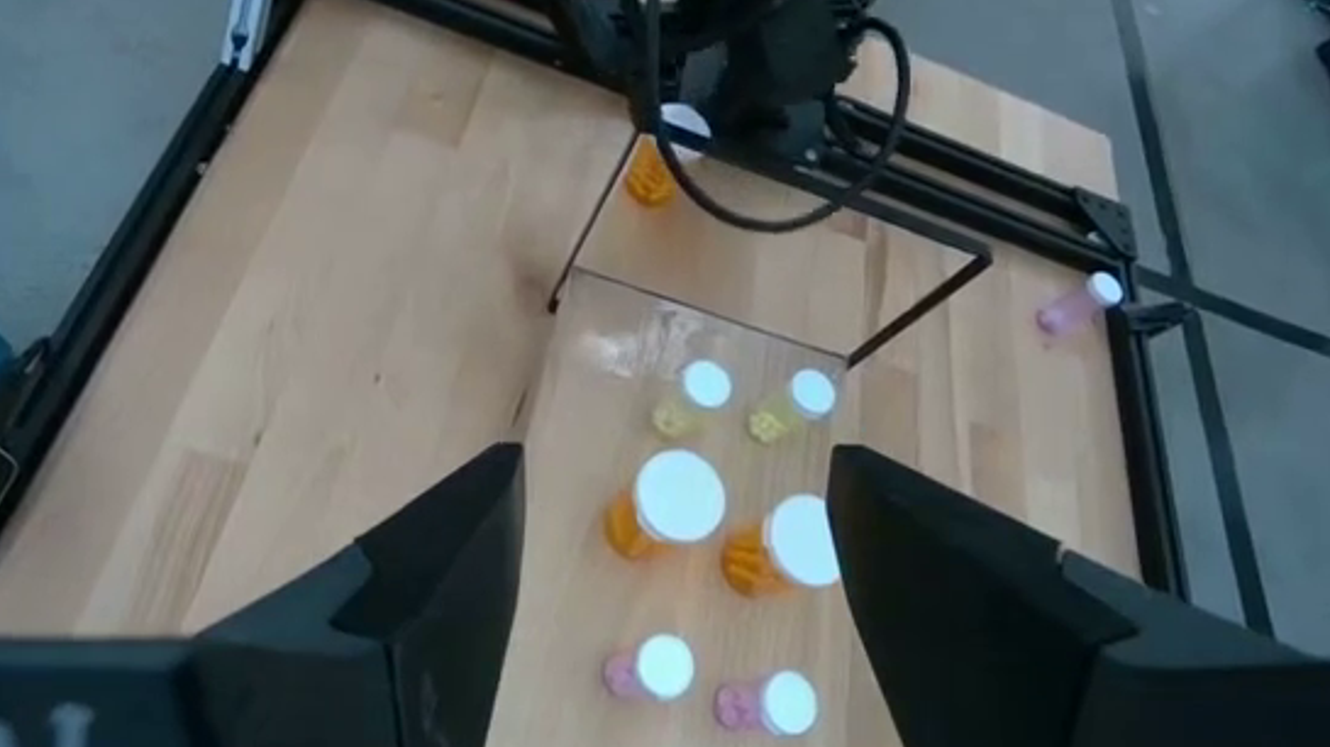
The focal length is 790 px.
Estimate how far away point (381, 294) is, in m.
0.503
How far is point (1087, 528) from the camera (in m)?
0.584
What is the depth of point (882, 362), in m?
0.598
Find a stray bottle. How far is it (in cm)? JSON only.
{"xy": [801, 404], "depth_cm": 42.6}
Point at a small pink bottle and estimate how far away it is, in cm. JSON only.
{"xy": [1072, 311], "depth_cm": 63.9}
